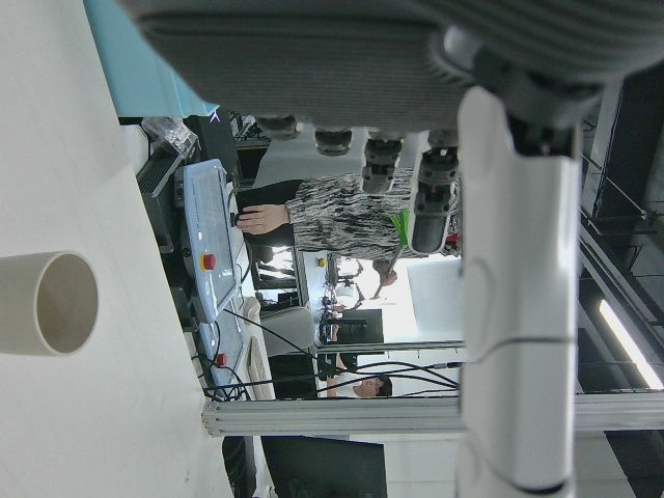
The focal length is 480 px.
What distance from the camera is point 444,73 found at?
0.081 metres

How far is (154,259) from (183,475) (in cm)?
36.5

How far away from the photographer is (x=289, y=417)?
877 mm

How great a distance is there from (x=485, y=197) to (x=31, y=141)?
52.3cm

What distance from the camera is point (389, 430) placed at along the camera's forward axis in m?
0.854

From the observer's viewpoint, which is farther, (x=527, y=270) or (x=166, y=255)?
(x=166, y=255)

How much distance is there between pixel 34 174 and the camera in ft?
1.565

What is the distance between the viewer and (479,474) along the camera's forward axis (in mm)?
81

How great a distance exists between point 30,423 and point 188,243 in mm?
433

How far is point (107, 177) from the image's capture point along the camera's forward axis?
60.7cm

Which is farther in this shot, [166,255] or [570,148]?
[166,255]

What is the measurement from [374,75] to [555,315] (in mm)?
49

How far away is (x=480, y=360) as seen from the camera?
81 mm

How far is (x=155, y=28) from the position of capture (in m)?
0.076

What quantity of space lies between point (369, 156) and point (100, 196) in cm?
50.0

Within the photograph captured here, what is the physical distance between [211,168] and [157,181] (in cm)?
16.1

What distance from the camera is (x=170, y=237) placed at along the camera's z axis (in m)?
0.829

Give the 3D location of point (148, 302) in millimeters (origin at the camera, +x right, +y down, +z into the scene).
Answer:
(-271, 81, 703)

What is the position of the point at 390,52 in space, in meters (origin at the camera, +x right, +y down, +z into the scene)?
(0.009, -0.031, 0.077)

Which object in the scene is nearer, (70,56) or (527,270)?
(527,270)

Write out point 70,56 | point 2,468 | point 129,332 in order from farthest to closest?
point 129,332 → point 70,56 → point 2,468

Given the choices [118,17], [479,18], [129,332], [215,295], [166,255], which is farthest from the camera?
[215,295]

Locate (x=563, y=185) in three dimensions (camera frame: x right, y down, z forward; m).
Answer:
(0.035, -0.009, 0.073)
